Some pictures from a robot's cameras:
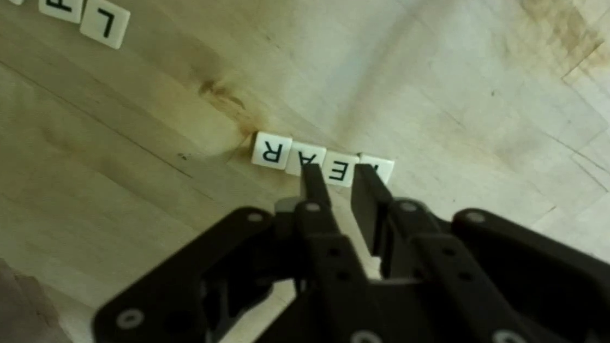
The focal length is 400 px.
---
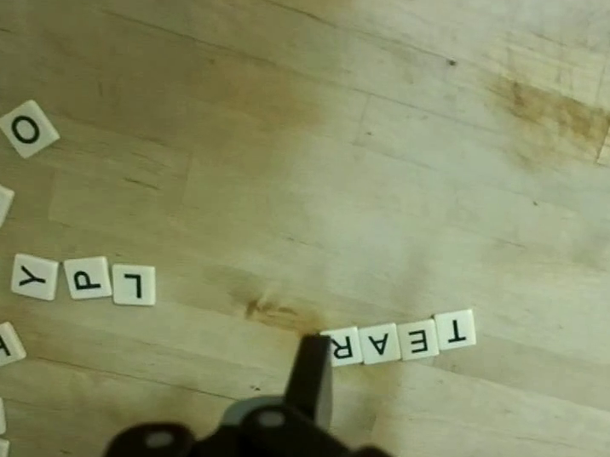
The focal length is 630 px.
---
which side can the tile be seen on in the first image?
left
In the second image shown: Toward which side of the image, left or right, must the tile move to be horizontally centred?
right
